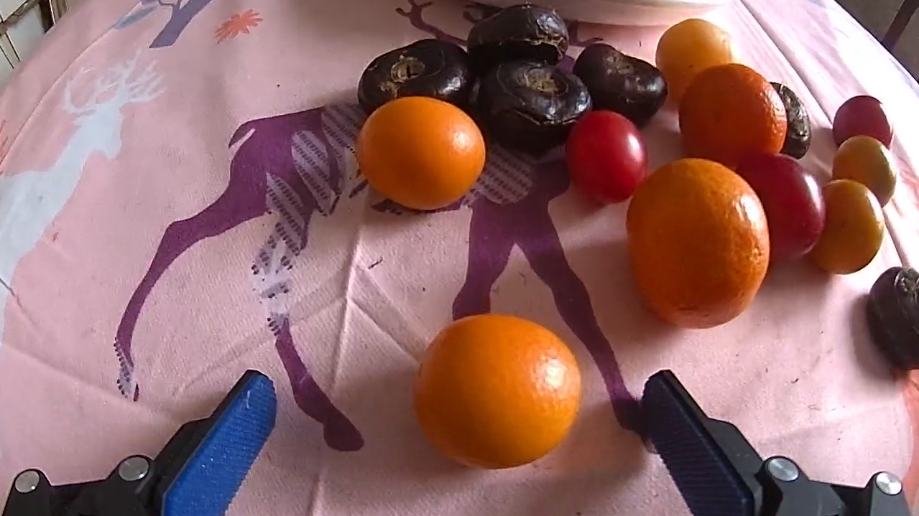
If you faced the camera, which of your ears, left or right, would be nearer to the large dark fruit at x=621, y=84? Left.
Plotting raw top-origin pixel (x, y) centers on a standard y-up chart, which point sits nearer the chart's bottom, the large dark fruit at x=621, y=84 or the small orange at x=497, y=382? The large dark fruit.
